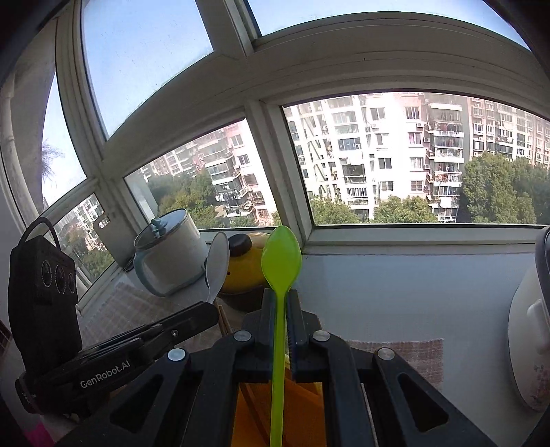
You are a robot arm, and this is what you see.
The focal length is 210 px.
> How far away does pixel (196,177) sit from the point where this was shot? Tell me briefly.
The depth of pixel (196,177) is 0.540 m.
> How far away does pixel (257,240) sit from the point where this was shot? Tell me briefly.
The depth of pixel (257,240) is 0.383 m.
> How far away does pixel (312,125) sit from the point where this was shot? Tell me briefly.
The depth of pixel (312,125) is 0.351 m.
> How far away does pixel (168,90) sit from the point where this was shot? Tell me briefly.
The depth of pixel (168,90) is 0.326 m.
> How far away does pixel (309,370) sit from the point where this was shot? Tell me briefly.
The depth of pixel (309,370) is 0.065 m.
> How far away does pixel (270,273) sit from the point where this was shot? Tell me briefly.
The depth of pixel (270,273) is 0.122 m.
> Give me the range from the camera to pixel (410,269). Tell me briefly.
The estimated depth of pixel (410,269) from the camera is 0.344 m.
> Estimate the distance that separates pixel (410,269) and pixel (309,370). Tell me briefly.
Between pixel (410,269) and pixel (309,370), the distance is 0.371 m.
